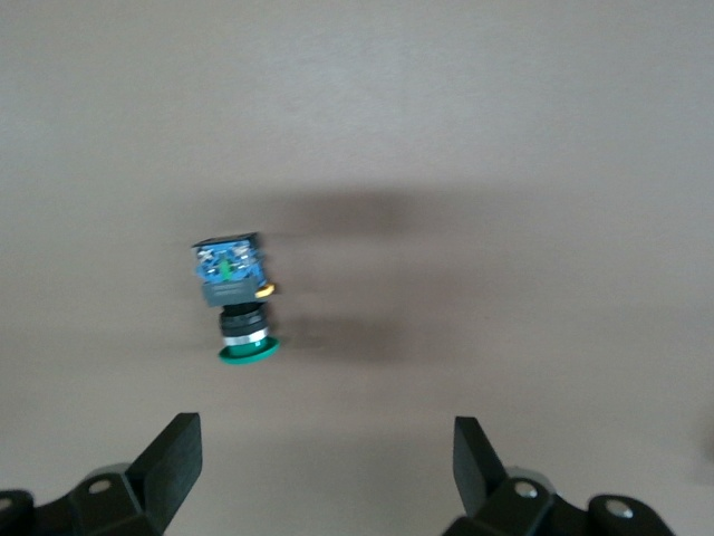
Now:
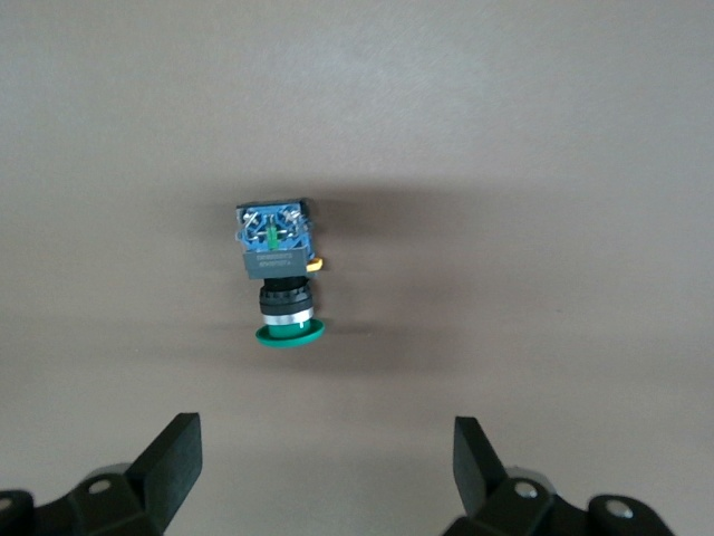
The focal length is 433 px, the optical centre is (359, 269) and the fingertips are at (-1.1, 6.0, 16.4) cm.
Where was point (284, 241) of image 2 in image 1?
[236, 273]
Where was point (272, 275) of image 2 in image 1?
[228, 302]
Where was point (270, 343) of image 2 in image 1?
[232, 361]
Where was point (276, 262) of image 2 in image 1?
[230, 291]
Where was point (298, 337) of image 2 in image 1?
[256, 354]
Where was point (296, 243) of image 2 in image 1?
[246, 274]
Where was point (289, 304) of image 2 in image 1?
[244, 326]
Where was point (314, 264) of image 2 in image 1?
[264, 290]
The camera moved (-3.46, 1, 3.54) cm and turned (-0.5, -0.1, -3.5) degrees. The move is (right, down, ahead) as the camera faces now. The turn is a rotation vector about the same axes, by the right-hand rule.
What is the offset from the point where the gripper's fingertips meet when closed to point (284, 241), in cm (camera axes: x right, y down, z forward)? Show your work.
Match in image 1: (236, 273)
Lens distortion: small
Corrected for the turn = (236, 273) rotated by (0.5, 0.1, 3.5) degrees = (237, 262)
Shift in x = 237 - 284 = -47 px
Pixels from centre = 237 - 359 = -122 px
Depth = (focal length * move right - pixels from centre * move ahead) / shift = (433 * (-3.46) - (-122) * 3.54) / (-47) = (-1498.18 - (-431.88)) / (-47) = -1066.3 / (-47) = 22.7 cm
Right of the camera = (x - centre x) * depth / focal length = (284 - 359) * 22.7 / 433 = -3.9 cm
Down from the camera = (y - centre y) * depth / focal length = (241 - 269) * 22.7 / 433 = -1.5 cm
From the fingertips = (right, down, depth) - fingertips = (-3.9, -1.5, 22.7) - (-1.1, 6.0, 16.4) = (-2.8, -7.5, 6.3) cm
Between the fingers? no
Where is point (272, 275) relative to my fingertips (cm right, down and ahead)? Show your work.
Match in image 1: (228, 302)
Lens distortion: small
Corrected for the turn = (228, 302) rotated by (0.5, 0.1, 3.5) degrees = (227, 290)
Shift in x = 227 - 272 = -45 px
Pixels from centre = 227 - 359 = -132 px
Depth = (focal length * move right - pixels from centre * move ahead) / shift = (433 * (-3.46) - (-132) * 3.54) / (-45) = (-1498.18 - (-467.28)) / (-45) = -1030.9 / (-45) = 22.9 cm
Right of the camera = (x - centre x) * depth / focal length = (272 - 359) * 22.9 / 433 = -4.6 cm
Down from the camera = (y - centre y) * depth / focal length = (275 - 269) * 22.9 / 433 = 0.3 cm
From the fingertips = (right, down, depth) - fingertips = (-4.6, 0.3, 22.9) - (-1.1, 6.0, 16.4) = (-3.5, -5.7, 6.5) cm
Between the fingers? no
